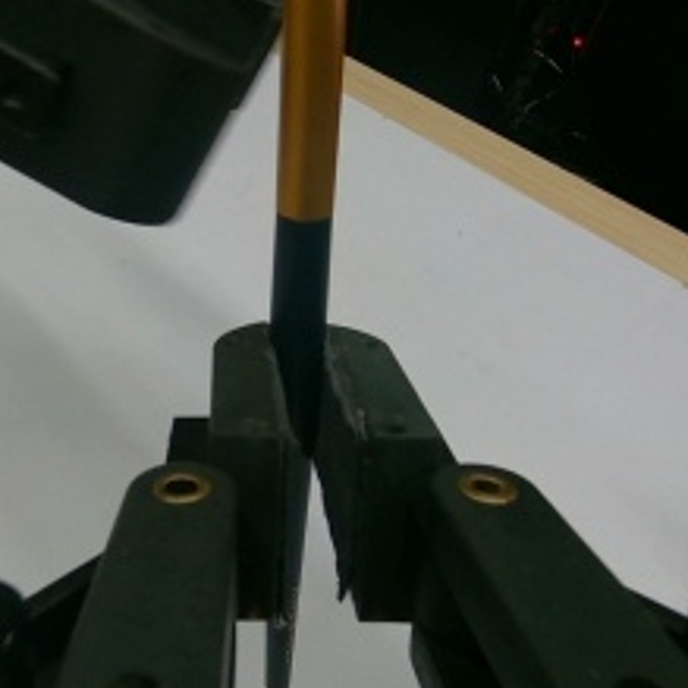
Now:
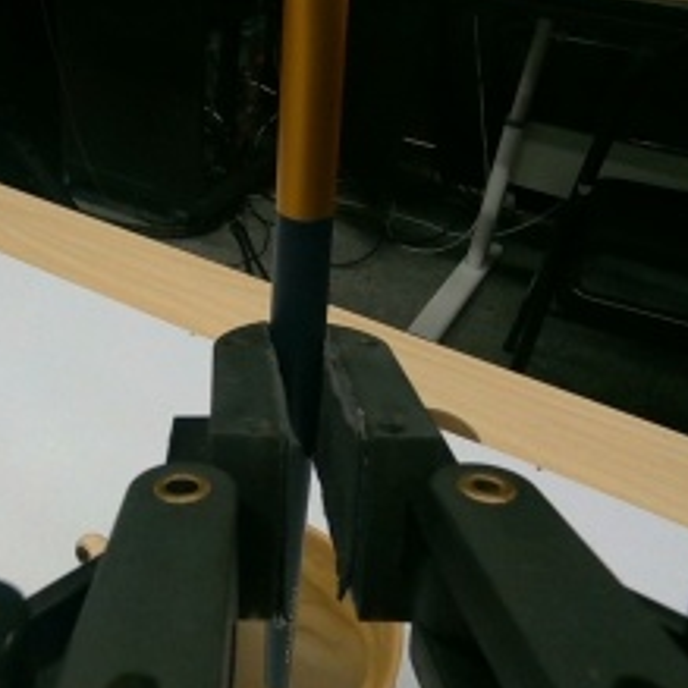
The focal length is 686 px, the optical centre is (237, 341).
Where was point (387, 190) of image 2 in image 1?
[654, 203]
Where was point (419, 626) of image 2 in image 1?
on the gripper
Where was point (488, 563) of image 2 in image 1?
on the gripper
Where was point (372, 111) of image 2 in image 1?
[666, 112]
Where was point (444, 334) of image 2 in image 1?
out of view
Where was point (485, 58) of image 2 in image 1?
out of view
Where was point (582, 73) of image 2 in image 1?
out of view
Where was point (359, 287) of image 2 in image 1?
hidden
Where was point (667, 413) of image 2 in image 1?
out of view
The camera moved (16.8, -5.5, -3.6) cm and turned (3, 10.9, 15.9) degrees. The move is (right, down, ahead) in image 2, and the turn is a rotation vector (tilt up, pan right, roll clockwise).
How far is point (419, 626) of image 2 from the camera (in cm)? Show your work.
In image 1: it moves with the camera, so can't triangulate
Depth by eye ≈ 7.7 cm
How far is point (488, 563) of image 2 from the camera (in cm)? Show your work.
In image 1: it moves with the camera, so can't triangulate
Depth by eye ≈ 5.9 cm
